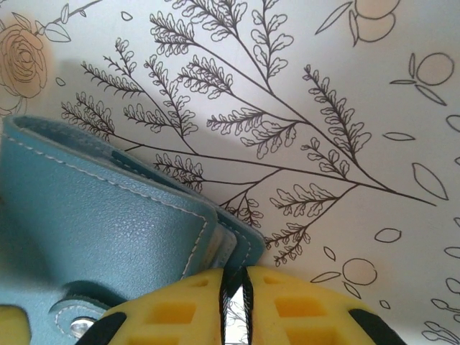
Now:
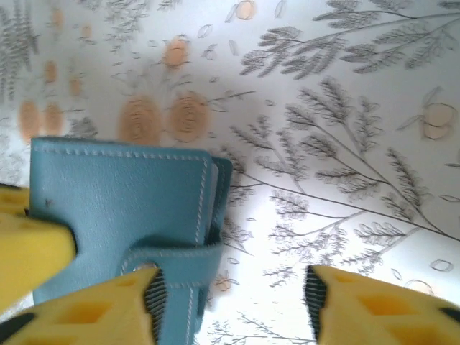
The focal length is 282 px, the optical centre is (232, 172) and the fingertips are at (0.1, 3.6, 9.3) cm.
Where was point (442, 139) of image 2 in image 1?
[383, 39]
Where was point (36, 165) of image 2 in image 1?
out of view
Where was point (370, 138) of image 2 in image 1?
[277, 53]
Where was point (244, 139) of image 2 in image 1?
[104, 82]
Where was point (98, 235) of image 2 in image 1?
out of view
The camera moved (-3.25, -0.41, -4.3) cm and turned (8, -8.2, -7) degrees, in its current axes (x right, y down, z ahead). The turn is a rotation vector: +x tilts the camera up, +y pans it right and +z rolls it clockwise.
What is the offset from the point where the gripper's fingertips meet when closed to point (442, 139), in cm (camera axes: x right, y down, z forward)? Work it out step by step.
Match in image 1: (383, 39)
Lens distortion: small
Corrected for the turn = (383, 39) rotated by (-8, 8.2, 7) degrees = (444, 97)
Disparity in y = 97 - 139 = -42 px
Pixels from centre = 97 - 172 = -75 px
Depth = (focal length * move down - pixels from centre * move ahead) / disparity = (282 * (-0.41) - (-75) * (-4.3)) / (-42) = (-115.62 - 322.5) / (-42) = -438.12 / (-42) = 10.4 cm
Right of the camera ≈ 7.9 cm
Down from the camera ≈ -1.2 cm
From the fingertips = (right, down, depth) - fingertips = (7.9, -1.2, 10.4) - (0.1, 3.6, 9.3) = (7.8, -4.8, 1.1) cm
Between the fingers? no
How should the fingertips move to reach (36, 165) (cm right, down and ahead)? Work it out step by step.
Match in image 1: out of view, so can't triangulate
Depth ≈ 10.1 cm
Right of the camera = (x - centre x) * depth / focal length = (36 - 232) * 10.1 / 282 = -7.0 cm
Down from the camera = (y - centre y) * depth / focal length = (165 - 172) * 10.1 / 282 = -0.3 cm
From the fingertips = (right, down, depth) - fingertips = (-7.0, -0.3, 10.1) - (0.1, 3.6, 9.3) = (-7.1, -3.9, 0.8) cm
Between the fingers? no
